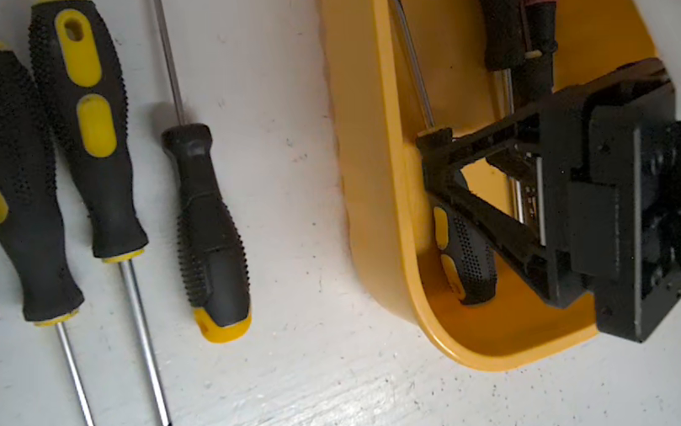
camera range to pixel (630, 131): 14.3 cm
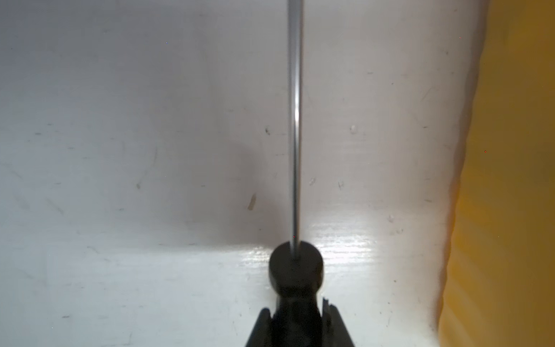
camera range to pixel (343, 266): 12.1 cm
